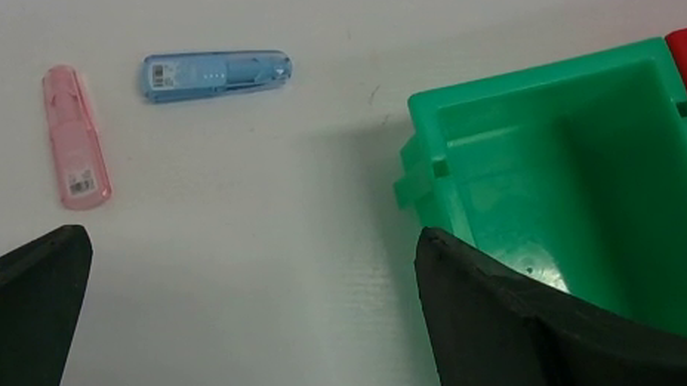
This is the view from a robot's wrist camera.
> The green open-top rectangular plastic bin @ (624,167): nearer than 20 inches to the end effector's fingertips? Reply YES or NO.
YES.
